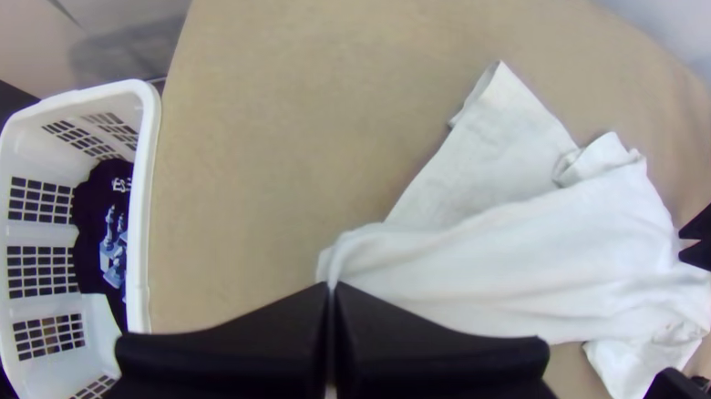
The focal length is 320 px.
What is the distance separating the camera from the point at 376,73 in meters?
0.29

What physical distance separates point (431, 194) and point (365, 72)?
0.452 feet

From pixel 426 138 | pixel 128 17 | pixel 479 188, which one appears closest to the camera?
pixel 479 188

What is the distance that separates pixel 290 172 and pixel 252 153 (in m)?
0.04

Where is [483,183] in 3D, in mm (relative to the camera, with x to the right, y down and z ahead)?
(109, -14, 251)

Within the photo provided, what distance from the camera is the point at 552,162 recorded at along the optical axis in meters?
0.26

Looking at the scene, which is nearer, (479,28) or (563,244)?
(563,244)

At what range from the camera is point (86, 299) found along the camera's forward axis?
18.50 inches

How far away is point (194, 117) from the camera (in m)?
0.28

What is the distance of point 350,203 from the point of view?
0.907 feet

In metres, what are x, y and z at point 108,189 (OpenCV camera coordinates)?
(-0.491, -0.023, 0.489)

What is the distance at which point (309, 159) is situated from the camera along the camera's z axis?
0.28 metres

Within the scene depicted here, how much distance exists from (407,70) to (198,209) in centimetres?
24.6

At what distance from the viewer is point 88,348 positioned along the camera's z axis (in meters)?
0.45

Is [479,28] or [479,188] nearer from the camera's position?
[479,188]

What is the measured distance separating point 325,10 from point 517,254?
30.5cm

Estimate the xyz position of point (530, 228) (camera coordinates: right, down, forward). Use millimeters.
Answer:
(139, 22, 221)

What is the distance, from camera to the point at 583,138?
293 millimetres

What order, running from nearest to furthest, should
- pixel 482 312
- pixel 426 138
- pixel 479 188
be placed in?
1. pixel 482 312
2. pixel 479 188
3. pixel 426 138

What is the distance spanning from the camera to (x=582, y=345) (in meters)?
0.26

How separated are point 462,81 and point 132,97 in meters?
0.36

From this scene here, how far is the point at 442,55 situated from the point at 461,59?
21mm

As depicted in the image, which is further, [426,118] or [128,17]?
[128,17]
